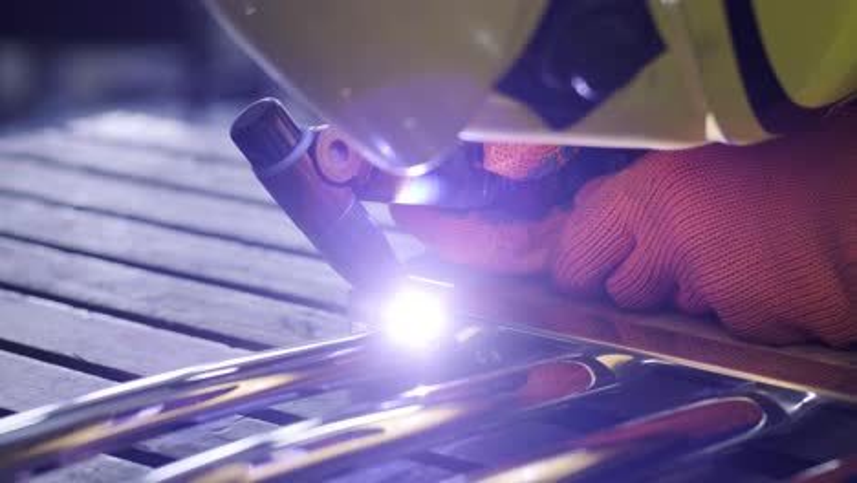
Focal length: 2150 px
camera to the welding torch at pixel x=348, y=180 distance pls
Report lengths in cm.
Approximately 91.9 cm
